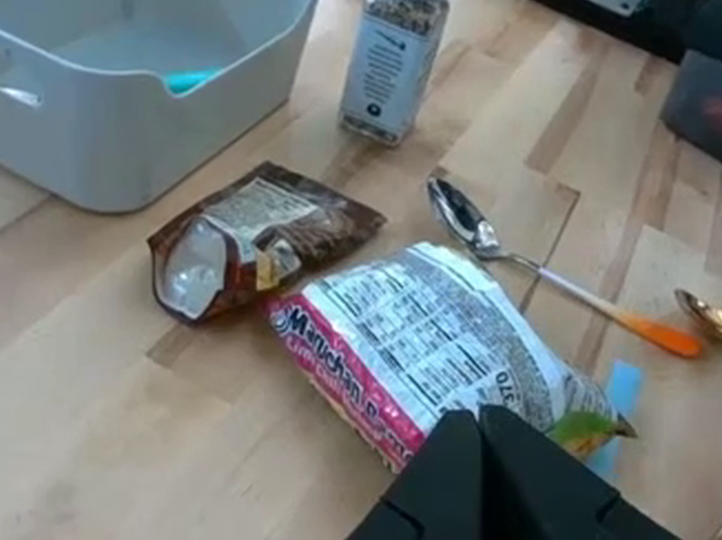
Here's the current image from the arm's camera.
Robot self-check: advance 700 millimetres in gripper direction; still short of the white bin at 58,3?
No
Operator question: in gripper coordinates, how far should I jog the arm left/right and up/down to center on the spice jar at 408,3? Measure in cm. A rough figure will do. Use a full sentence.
In gripper coordinates, pointing the fingers straight at the spice jar at 408,3 calls for a shift of 1 centimetre left and 8 centimetres up.
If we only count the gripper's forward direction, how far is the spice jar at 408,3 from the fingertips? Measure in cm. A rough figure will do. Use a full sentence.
The forward offset of the spice jar at 408,3 from the gripper's fingertips along the gripper's axis is 32 centimetres.
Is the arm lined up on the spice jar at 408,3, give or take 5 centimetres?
No
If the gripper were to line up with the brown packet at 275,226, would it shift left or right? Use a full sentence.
To bring the tool in line with the brown packet at 275,226, nudge it left.
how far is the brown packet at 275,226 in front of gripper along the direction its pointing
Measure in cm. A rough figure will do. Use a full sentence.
Along where the gripper points, the separation between its tips and the brown packet at 275,226 is 24 centimetres.
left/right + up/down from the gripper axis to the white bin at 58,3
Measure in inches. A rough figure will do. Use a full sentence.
To line the gripper up with the white bin at 58,3 in its own frame, it should move 9 inches left and 3 inches up.
